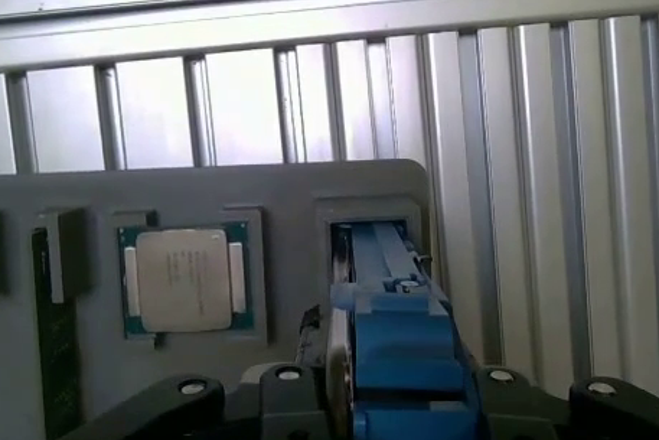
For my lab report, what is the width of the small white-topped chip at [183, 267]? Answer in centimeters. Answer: About 3.7 centimeters.
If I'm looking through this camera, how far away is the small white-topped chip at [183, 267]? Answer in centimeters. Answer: About 23.0 centimeters.
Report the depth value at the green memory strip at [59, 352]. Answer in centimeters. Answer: About 23.1 centimeters.
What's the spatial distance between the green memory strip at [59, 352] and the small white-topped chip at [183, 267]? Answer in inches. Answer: About 2.4 inches.
